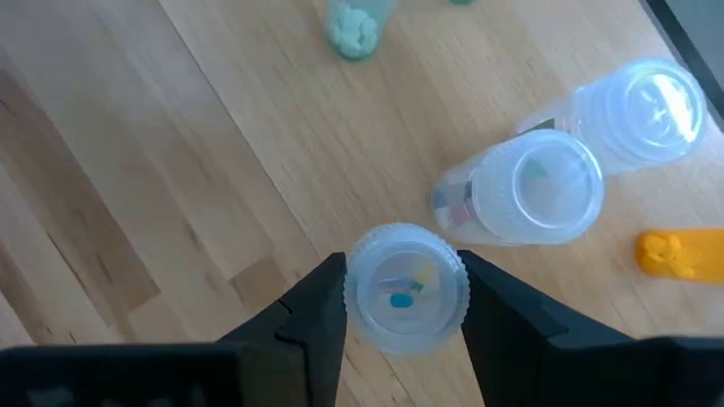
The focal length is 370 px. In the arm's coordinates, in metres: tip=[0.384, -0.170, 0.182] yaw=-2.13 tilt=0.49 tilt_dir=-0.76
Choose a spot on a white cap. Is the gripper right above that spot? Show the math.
White cap: pixel (405, 282)
Spot straight below the gripper: (404, 266)
Gap right in the picture ≈ -0.004 m
Gap up in the picture ≈ -0.003 m
Picture right, in the arm's axes = (cos(yaw), sin(yaw)) = (cos(-2.13), sin(-2.13)) = (-0.531, -0.848)
Picture up, in the arm's axes = (-sin(yaw), cos(yaw)) = (0.848, -0.531)
Move = gap right × picture right + gap up × picture up = -0.004 × (-0.531, -0.848) + (-0.003) × (0.848, -0.531) = (0.000, 0.005) m
Target = tip + move = (0.384, -0.170) + (0.000, 0.005) = (0.384, -0.165) m
Length of the move = √(0.000² + 0.005²) = 0.005 m
Lined up (within 0.02 m)? 0.005 < 0.02, so yes
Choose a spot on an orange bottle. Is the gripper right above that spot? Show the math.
Orange bottle: pixel (677, 253)
Spot straight below the gripper: (404, 266)
Gap right in the picture ≈ 0.123 m
Gap up in the picture ≈ 0.004 m
Picture right, in the arm's axes = (cos(yaw), sin(yaw)) = (cos(-2.13), sin(-2.13)) = (-0.531, -0.848)
Picture up, in the arm's axes = (-sin(yaw), cos(yaw)) = (0.848, -0.531)
Move = gap right × picture right + gap up × picture up = 0.123 × (-0.531, -0.848) + 0.004 × (0.848, -0.531) = (-0.062, -0.106) m
Target = tip + move = (0.384, -0.170) + (-0.062, -0.106) = (0.322, -0.276) m
Length of the move = √((-0.062)² + (-0.106)²) = 0.123 m
Lined up (within 0.02 m)? 0.123 ≥ 0.02, so no
